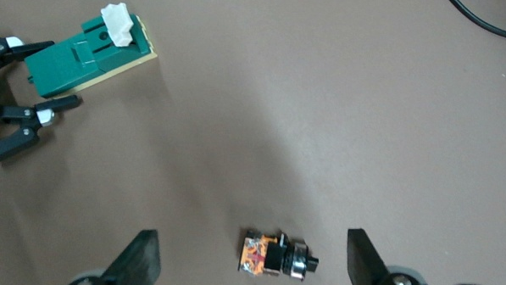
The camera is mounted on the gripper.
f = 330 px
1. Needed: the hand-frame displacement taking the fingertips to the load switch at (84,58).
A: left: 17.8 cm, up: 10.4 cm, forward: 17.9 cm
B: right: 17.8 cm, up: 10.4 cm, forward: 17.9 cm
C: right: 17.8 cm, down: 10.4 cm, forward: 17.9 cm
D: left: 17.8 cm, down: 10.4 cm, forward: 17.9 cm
A
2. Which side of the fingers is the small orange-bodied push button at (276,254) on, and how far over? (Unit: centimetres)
right: 1.5 cm
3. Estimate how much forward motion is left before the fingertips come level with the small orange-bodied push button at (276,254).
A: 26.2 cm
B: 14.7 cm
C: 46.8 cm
B
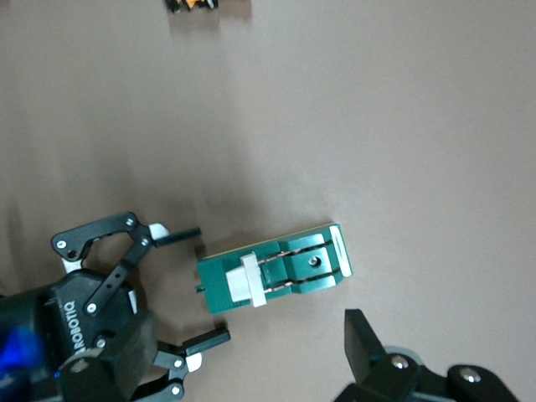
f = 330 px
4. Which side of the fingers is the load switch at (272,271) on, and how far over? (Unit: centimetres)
right: 1.4 cm
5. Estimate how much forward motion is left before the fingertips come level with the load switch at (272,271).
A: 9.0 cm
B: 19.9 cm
A
